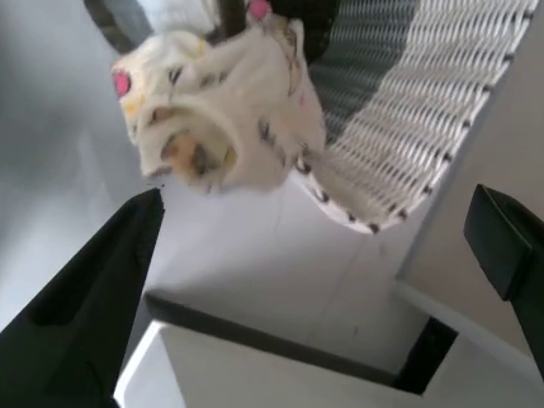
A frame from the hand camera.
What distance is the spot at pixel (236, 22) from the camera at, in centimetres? 20.0 cm
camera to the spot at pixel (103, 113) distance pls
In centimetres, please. 63.3 cm
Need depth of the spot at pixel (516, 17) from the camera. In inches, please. 13.5 in
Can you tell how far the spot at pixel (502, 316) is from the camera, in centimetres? 79.4 cm
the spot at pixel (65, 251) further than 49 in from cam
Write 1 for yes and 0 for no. 0
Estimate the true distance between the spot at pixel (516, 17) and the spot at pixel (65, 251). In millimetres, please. 678 mm
